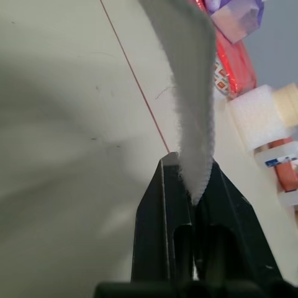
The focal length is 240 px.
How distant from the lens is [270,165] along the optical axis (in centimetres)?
34.7

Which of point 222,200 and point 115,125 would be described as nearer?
point 222,200

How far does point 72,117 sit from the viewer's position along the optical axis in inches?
4.59

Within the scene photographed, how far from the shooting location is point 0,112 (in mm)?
91

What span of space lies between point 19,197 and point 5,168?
0.037 ft

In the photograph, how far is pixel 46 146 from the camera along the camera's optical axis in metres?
0.101

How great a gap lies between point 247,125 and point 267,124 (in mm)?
24

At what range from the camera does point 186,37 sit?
6.6 cm

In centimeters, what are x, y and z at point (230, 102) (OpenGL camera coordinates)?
(11.5, 6.6, -33.6)

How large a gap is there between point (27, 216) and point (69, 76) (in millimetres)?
72

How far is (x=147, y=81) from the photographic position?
0.189 metres

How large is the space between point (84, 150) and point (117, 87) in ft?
0.186

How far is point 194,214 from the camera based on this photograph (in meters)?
0.065

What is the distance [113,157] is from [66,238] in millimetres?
48

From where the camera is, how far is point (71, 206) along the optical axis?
0.100 metres

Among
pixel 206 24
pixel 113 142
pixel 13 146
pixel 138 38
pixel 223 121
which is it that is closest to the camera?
pixel 206 24

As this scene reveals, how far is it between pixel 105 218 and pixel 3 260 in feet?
0.144

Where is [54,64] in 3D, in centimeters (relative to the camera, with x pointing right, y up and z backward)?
(-4.6, 4.2, -12.0)

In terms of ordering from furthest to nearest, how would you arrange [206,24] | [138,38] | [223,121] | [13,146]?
[223,121]
[138,38]
[13,146]
[206,24]

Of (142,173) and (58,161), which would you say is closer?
(58,161)

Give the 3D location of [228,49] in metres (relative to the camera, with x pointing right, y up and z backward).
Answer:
(0.125, 0.156, -0.373)

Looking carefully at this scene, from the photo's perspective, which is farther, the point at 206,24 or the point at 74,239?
the point at 74,239

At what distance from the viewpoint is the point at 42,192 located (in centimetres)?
9.3
